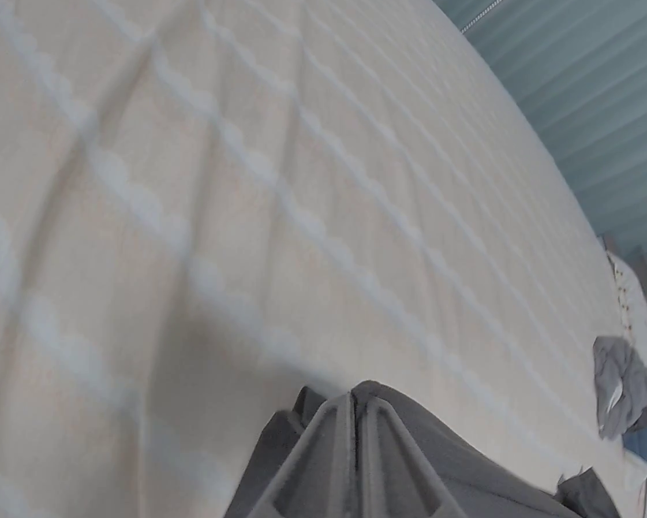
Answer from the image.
Please identify which of the spot at column 265, row 84 and the spot at column 277, row 313 is nearest the camera.
the spot at column 277, row 313
Range to the spot at column 575, row 221? A rough figure will do.
0.77 m
Of the spot at column 208, row 130 and the spot at column 401, row 178, which one is farther from the camera?
the spot at column 401, row 178
How far is the spot at column 401, row 178 from the spot at column 575, row 221? A rough figure will do.
0.88 m
Which is farther from the spot the photo was taken from, the spot at column 484, row 354 or the spot at column 253, row 400?
the spot at column 484, row 354
distance the spot at column 484, row 354 and the spot at column 253, row 400
A rough figure will do.
0.23 m
I'd like to know the distance between the spot at column 208, row 130 and the spot at column 277, row 313. A rough figure will do.
0.13 m
